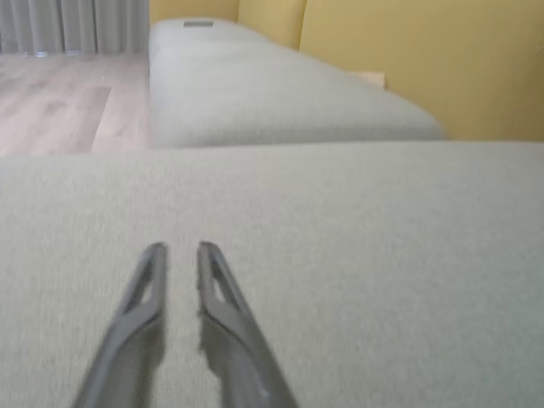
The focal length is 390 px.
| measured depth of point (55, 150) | 1.35 m. |
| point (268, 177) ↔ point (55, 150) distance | 1.25 m. |
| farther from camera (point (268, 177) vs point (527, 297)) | Point (268, 177). |
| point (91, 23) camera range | 3.27 m. |
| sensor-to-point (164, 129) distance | 0.82 m. |
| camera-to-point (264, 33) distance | 2.13 m. |
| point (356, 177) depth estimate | 0.43 m. |
